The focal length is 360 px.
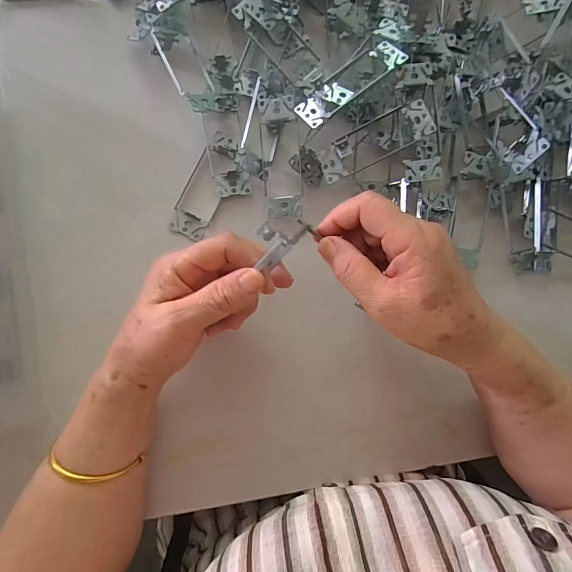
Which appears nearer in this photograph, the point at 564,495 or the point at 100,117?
the point at 564,495

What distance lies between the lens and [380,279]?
239mm

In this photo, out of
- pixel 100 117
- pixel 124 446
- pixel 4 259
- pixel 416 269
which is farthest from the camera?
pixel 100 117

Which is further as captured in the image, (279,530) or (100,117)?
(100,117)

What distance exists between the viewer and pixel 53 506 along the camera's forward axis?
0.809 ft

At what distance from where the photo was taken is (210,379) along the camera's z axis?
33.0 cm

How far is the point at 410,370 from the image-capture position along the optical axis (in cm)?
33.9

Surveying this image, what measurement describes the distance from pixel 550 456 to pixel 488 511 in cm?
10.4

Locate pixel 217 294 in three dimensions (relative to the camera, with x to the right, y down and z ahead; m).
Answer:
(-0.045, 0.006, 0.235)

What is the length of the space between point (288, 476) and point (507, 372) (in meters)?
0.20

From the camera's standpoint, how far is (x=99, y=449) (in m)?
0.26

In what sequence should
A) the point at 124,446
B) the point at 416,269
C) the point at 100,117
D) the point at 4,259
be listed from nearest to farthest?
1. the point at 416,269
2. the point at 124,446
3. the point at 4,259
4. the point at 100,117

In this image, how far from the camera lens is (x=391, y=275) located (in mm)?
244

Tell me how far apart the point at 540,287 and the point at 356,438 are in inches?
9.32

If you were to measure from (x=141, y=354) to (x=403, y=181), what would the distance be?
265 millimetres

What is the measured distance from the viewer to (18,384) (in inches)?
12.09

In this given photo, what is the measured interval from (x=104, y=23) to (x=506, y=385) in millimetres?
471

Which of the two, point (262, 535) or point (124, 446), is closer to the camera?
point (262, 535)

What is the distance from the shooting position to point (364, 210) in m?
0.24

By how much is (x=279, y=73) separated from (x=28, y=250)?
284 mm

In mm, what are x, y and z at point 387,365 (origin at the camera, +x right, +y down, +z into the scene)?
(97, 76, 341)

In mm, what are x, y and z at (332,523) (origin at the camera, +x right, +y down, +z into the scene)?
(30, 152, 229)

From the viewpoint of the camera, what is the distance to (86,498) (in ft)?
0.84
